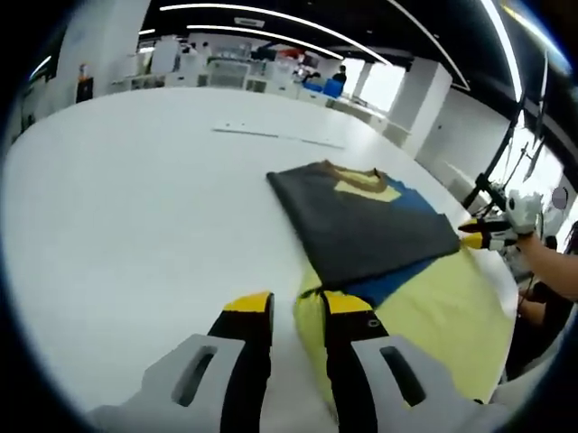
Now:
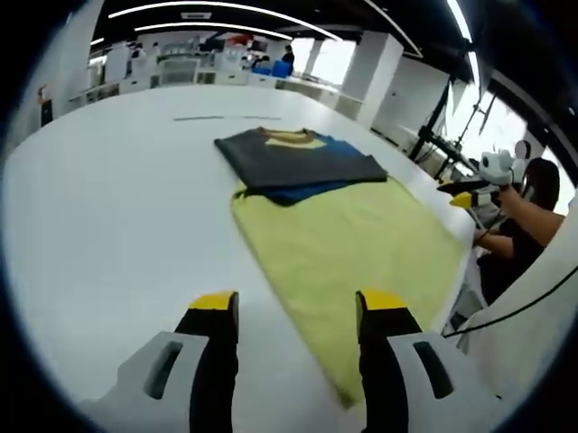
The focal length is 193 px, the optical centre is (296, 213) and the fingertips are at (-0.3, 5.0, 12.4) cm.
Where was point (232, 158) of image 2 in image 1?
[293, 209]
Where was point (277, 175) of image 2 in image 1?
[356, 252]
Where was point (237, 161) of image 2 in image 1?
[301, 217]
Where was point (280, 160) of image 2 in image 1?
[355, 220]
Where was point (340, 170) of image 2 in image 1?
[423, 240]
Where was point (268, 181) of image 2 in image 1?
[345, 264]
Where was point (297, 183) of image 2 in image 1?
[382, 268]
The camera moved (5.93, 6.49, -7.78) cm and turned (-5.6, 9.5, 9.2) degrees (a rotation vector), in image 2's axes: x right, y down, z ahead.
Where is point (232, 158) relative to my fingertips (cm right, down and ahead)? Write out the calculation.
Match in image 1: (293, 209)
Lens distortion: too large to triangulate
Estimated depth: about 26.5 cm
Right of the camera: about -9.4 cm
Down from the camera: about -8.1 cm
Offset = (right, down, depth) - fingertips = (-9.4, -8.1, 26.5) - (-0.3, 5.0, 12.4) = (-9.1, -13.1, 14.1) cm
Between the fingers? no
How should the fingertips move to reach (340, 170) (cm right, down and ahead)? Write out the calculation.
Match in image 1: (423, 240)
Lens distortion: too large to triangulate
Estimated depth: about 33.2 cm
Right of the camera: about 7.9 cm
Down from the camera: about -7.7 cm
Offset = (right, down, depth) - fingertips = (7.9, -7.7, 33.2) - (-0.3, 5.0, 12.4) = (8.2, -12.7, 20.8) cm
Between the fingers? no
